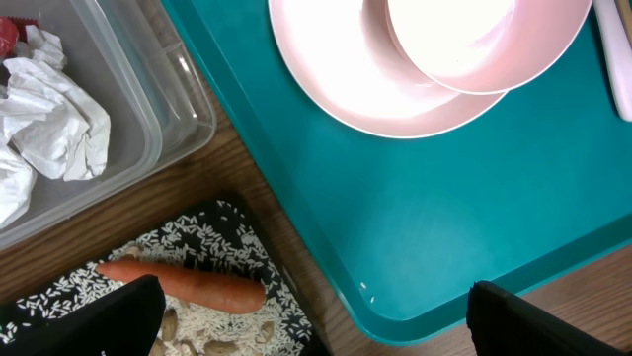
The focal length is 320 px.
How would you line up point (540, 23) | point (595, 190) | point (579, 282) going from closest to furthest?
point (540, 23) < point (595, 190) < point (579, 282)

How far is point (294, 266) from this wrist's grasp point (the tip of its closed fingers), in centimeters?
18.7

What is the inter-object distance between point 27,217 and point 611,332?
51.7cm

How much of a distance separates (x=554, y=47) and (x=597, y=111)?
0.315ft

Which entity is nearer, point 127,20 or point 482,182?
point 127,20

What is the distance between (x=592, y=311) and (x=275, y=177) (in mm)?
317

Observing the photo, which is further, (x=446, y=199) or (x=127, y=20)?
(x=446, y=199)

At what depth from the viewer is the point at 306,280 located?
281mm

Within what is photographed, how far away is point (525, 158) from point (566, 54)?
8.0cm

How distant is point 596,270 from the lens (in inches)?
11.15

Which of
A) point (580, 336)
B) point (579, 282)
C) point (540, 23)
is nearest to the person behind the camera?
point (580, 336)

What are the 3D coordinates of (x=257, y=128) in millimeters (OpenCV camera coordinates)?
(-44, -37, 238)

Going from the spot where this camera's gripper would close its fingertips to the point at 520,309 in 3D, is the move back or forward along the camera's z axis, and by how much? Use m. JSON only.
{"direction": "back", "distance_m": 0.021}

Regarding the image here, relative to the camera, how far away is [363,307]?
0.916 feet

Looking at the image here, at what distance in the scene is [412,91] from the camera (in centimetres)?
23.3

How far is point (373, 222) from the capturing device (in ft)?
0.868

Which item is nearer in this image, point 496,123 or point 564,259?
point 496,123

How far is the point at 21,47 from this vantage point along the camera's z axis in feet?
0.627

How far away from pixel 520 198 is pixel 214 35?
0.270 metres

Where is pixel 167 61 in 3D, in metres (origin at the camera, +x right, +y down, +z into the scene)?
(-0.104, -0.081, 0.222)

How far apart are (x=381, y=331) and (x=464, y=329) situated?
8.3 cm

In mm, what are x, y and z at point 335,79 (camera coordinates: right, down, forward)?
(13, -70, 229)

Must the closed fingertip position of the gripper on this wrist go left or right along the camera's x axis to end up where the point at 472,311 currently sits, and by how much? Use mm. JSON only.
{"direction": "right", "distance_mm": 47}

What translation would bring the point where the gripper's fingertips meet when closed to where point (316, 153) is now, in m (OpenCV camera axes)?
(0.000, -0.053, 0.154)

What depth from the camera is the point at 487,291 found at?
86 mm

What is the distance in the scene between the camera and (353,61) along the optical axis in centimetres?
22.7

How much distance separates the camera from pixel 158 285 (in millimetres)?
92
